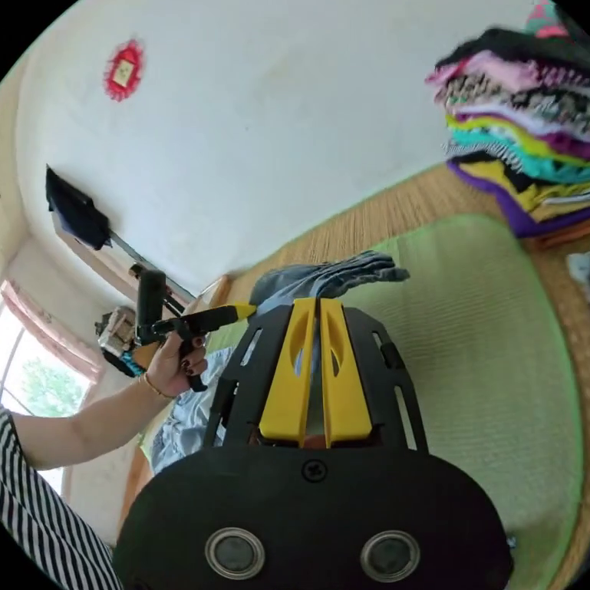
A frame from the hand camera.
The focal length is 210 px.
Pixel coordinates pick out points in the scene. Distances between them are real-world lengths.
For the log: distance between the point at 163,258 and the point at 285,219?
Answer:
Close to 93 centimetres.
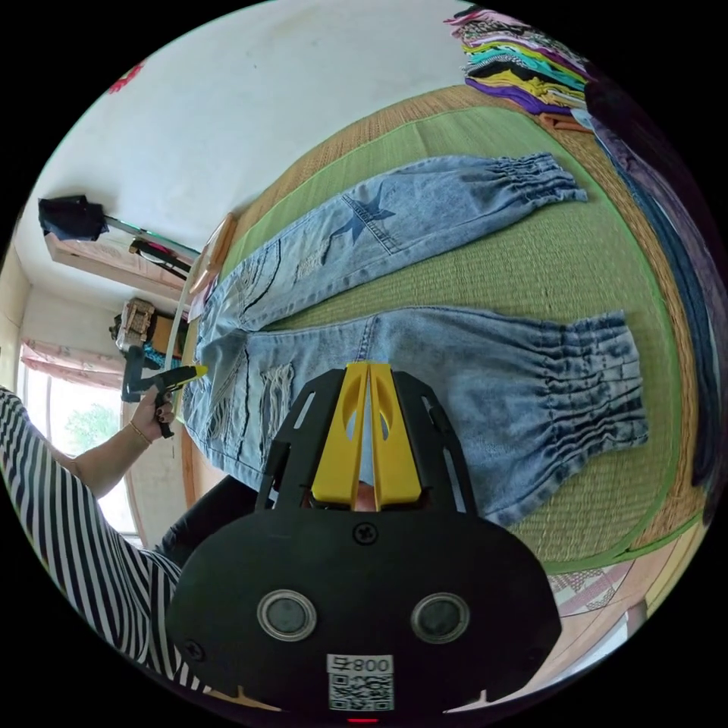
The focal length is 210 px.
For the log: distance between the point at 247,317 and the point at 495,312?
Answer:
Close to 46 centimetres.
